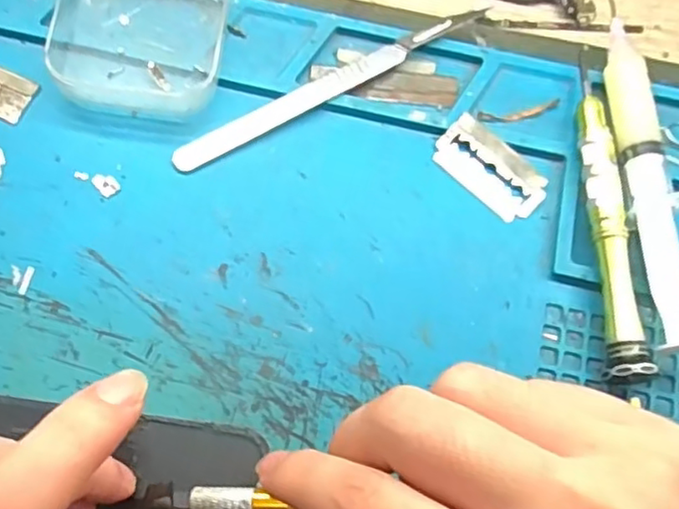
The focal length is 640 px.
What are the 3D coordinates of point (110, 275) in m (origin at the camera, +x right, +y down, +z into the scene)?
(-0.082, 0.008, 0.217)

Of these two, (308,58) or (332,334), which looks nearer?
(332,334)

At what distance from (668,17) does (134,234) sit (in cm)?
23.9

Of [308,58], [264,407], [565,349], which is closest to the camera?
[264,407]

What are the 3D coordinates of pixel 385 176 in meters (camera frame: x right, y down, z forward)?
(0.016, -0.028, 0.247)

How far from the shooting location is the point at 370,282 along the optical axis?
23.1 centimetres

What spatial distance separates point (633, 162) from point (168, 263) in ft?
0.555

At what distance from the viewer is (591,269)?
23.9 cm

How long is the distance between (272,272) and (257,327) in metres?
0.021

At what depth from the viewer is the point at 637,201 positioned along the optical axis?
9.58 inches

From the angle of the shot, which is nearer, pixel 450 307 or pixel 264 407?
pixel 264 407

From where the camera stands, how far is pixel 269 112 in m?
0.247

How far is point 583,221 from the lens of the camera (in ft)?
0.805

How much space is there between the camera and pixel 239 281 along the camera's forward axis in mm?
224

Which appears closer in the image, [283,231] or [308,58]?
[283,231]

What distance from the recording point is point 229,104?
0.245m

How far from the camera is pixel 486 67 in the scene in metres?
0.268

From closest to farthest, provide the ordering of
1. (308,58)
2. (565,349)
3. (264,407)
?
(264,407) < (565,349) < (308,58)

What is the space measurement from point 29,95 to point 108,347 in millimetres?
105

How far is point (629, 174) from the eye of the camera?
0.246m

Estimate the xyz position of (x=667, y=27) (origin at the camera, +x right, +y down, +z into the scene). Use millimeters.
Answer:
(133, -92, 298)

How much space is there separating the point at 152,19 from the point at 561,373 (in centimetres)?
20.2
